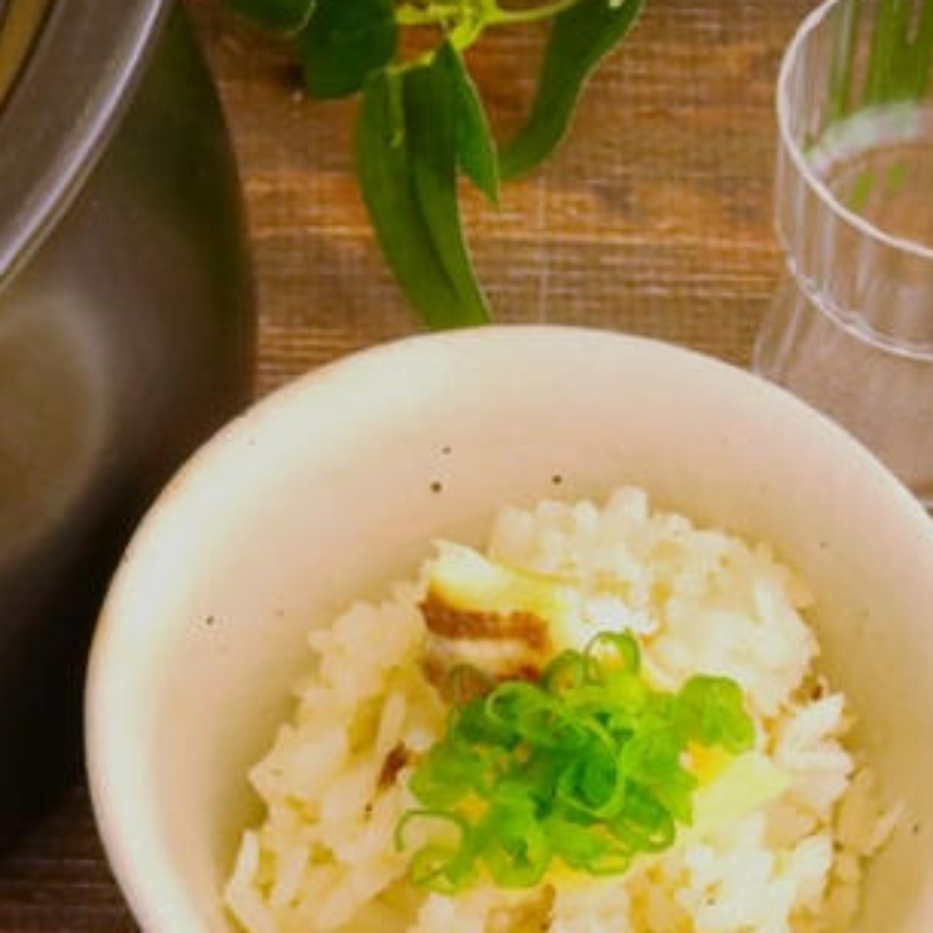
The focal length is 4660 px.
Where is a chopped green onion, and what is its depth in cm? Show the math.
Position in the image: (565, 769)
Opposite edges: (394, 846), (742, 693)
Span in pixels = √((742 − 394)² + (846 − 693)²) = 380 px
True span ≈ 5.1 cm
Distance = focal length × true span ÷ span in pixels = 4660 × 5.1 ÷ 380 = 62.5 cm
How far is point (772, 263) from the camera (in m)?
0.757
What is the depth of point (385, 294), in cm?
75.3
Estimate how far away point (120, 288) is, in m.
0.634
